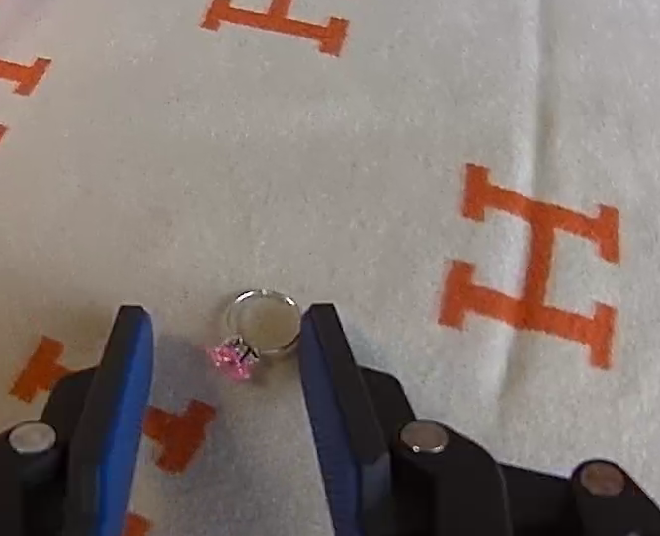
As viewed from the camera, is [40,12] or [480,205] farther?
[40,12]

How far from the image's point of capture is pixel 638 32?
183 millimetres

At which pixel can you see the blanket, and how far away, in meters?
(419,99), 0.164 meters

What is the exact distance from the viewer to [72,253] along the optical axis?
13.9 cm

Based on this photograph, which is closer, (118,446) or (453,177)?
(118,446)

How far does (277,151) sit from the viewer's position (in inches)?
6.10

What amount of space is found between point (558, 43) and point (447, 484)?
15.2 centimetres

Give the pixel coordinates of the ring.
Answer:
(259, 333)

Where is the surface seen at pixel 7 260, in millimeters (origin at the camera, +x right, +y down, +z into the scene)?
(-80, 0, 137)

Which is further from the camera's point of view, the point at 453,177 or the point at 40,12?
the point at 40,12

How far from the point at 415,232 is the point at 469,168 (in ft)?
0.082

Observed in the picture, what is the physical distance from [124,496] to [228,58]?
12.9 cm

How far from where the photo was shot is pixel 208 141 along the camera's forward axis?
0.155 metres

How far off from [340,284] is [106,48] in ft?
0.344

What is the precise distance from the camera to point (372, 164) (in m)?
0.154

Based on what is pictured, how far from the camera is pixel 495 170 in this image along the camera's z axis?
155 millimetres

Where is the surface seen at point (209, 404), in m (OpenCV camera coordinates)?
(-0.025, 0.030, 0.127)

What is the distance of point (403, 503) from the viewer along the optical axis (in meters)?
0.080

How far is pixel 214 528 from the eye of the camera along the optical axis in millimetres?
116
